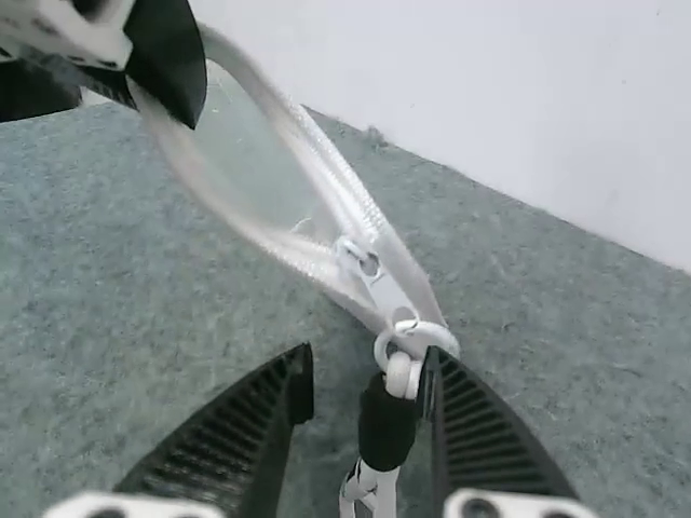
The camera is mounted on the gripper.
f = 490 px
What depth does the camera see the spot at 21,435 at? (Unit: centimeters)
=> About 26.0 cm
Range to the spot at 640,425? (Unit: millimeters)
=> About 299 mm
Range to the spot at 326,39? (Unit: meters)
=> About 0.602 m
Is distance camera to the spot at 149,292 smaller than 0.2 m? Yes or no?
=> No
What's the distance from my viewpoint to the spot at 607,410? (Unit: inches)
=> About 12.0 in
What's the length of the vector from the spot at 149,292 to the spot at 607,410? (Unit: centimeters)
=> About 31.9 cm
